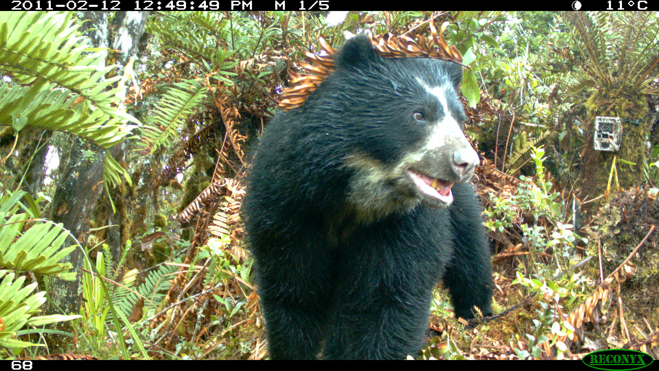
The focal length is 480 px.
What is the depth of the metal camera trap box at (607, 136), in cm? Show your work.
Endpoints: (607, 116), (607, 151)
Actual span ≈ 35.4 cm
Apparent span = 151 - 116 = 35 px
Distance from the camera = focal length * actual span / apparent span = 480 * 35.4 / 35 = 485.5 cm
